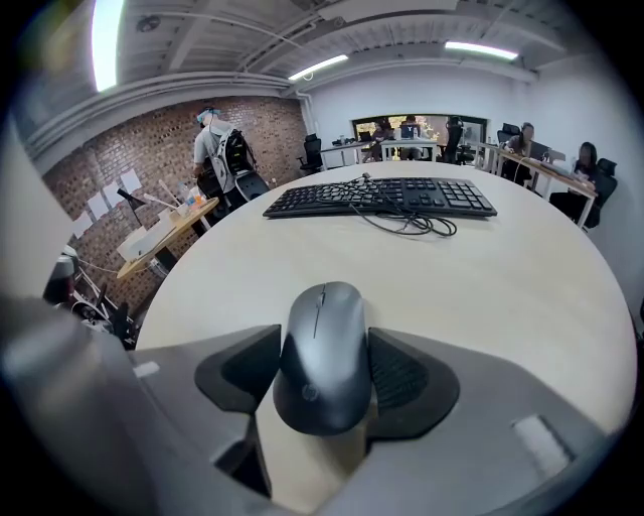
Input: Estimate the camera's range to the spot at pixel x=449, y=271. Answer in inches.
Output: about 5.0 in
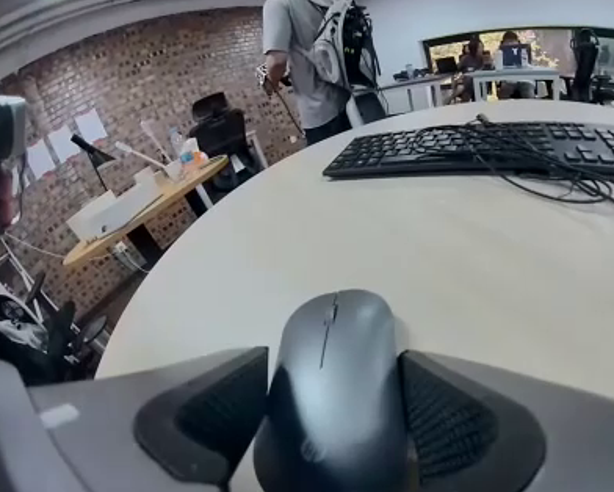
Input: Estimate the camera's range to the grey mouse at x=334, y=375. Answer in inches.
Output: about 3.2 in
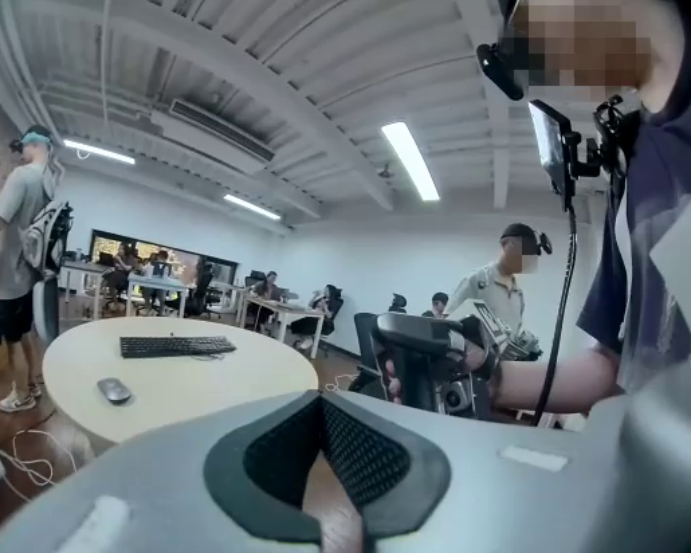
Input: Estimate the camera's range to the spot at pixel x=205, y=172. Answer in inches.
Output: about 131.9 in
